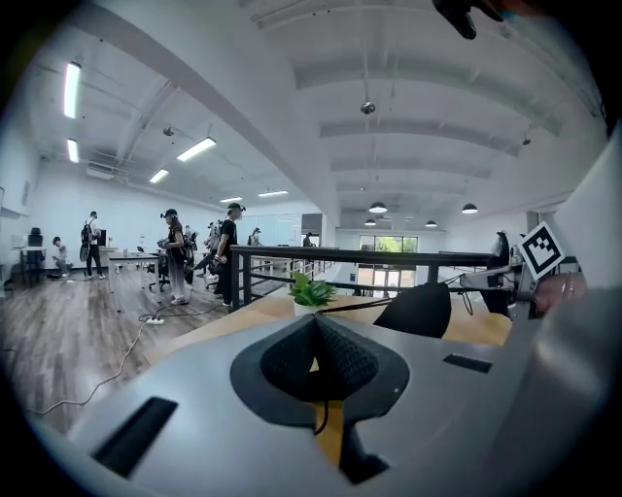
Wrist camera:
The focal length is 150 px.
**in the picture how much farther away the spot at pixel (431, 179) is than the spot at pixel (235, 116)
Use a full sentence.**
With the spot at pixel (235, 116) set to zero depth, the spot at pixel (431, 179) sits at 291 centimetres.

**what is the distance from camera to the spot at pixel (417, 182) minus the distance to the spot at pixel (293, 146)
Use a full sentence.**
Behind the spot at pixel (293, 146), at a greater camera distance, sits the spot at pixel (417, 182), by 218 centimetres.

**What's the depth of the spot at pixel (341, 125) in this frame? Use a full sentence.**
The distance between the lens and the spot at pixel (341, 125) is 280 centimetres.

